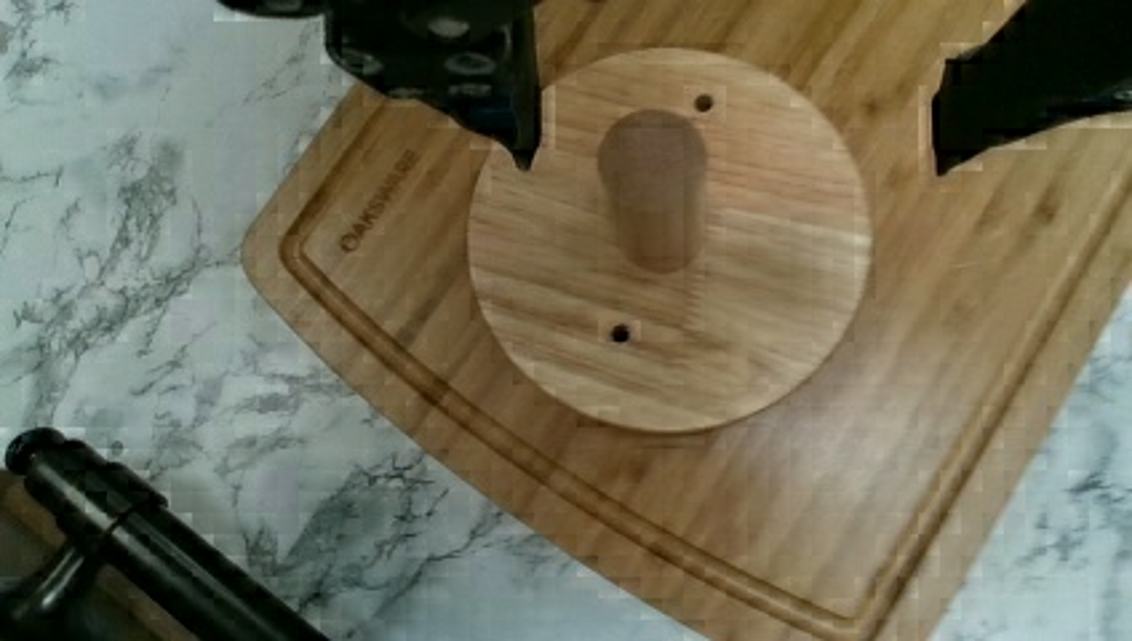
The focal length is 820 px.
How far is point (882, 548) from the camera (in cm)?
28.5
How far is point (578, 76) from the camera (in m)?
0.310
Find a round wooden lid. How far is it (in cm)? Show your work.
Location: (671, 351)
Endpoints: (544, 386), (799, 95)
Size in pixels = sqrt((799 - 544)^2 + (386 - 95)^2) = 387 px
Actual size: about 13.9 cm
Distance from the camera = focal length * actual size / size in pixels = 820 * 13.9 / 387 = 29.5 cm
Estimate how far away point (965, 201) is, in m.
0.308
